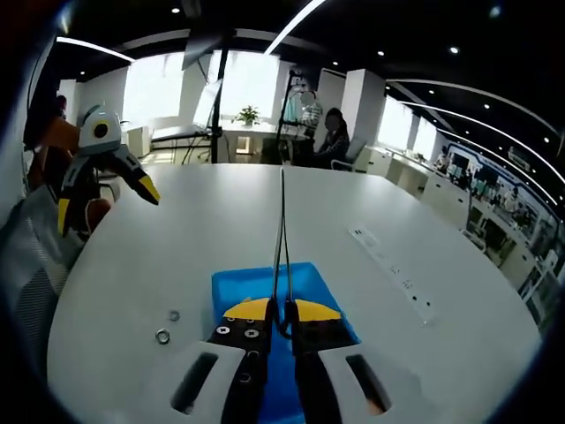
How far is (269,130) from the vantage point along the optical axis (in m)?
2.174

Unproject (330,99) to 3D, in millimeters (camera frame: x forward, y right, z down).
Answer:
(3830, 1164, -2864)

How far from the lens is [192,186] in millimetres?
477

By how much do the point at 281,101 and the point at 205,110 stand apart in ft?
11.948

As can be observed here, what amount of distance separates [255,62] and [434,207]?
4.347 meters

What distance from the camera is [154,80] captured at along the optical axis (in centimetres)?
261.9

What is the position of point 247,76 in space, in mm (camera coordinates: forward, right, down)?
(3200, -777, -3062)

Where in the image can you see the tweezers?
(282, 230)

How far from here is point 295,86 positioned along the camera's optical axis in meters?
1.593

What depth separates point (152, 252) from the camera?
251 millimetres

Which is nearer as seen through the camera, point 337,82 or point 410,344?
point 410,344

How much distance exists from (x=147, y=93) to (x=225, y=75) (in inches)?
74.55

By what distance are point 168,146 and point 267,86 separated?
8.777 feet

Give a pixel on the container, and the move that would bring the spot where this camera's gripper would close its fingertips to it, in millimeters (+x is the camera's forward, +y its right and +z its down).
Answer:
(236, 287), offset (71, -57, 19)

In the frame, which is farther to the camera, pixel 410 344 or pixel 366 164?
pixel 366 164

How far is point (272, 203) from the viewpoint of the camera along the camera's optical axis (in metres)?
0.456

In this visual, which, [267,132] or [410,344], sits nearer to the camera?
[410,344]

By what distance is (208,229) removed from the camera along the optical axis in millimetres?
331

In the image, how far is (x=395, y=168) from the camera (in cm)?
255.9
